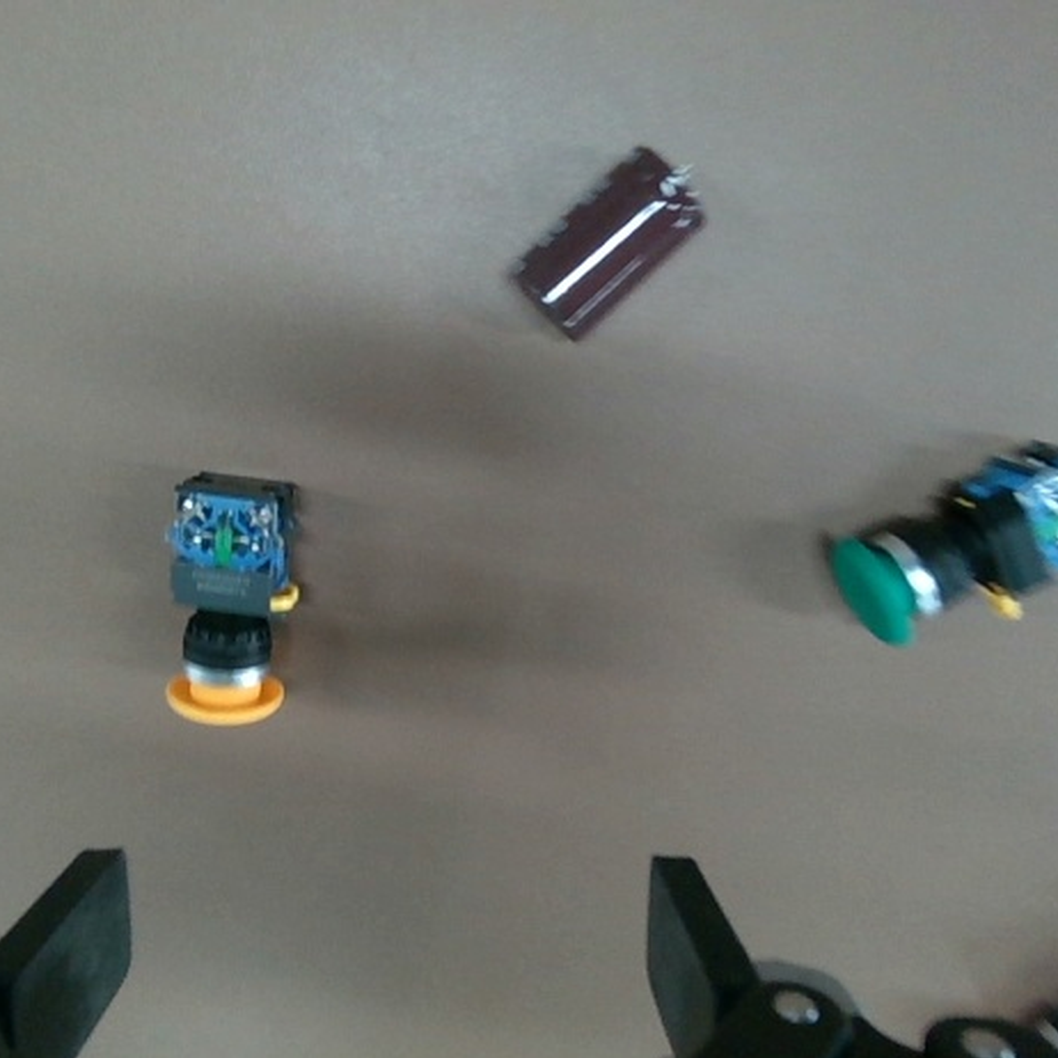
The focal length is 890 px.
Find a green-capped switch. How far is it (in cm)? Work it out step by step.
Pixel: (967, 550)
Endpoints: (949, 484), (1015, 617)
Apparent size = √((1015 − 949)² + (617 − 484)²) = 148 px
True size ≈ 4.7 cm
Depth = focal length × true size / apparent size = 890 × 4.7 / 148 = 28.3 cm
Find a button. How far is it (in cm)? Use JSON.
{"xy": [227, 612], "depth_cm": 29.1}
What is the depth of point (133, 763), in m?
0.334
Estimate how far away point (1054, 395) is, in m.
0.282
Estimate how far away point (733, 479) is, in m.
0.293
